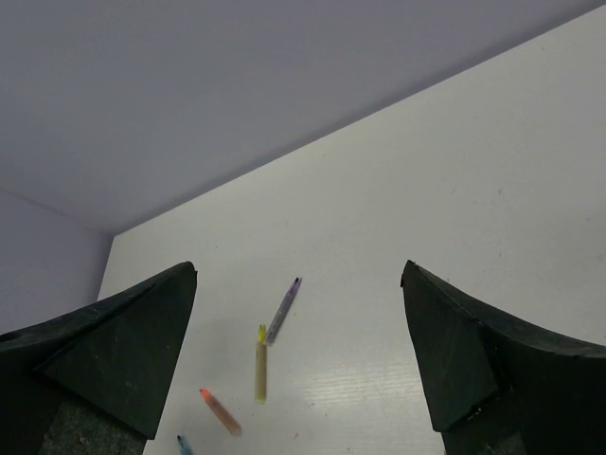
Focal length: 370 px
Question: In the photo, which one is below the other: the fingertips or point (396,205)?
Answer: the fingertips

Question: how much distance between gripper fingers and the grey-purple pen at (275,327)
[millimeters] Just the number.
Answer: 409

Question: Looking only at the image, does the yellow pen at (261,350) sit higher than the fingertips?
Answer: no

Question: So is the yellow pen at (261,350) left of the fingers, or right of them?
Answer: left

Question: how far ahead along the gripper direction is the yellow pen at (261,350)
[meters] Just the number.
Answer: 0.123

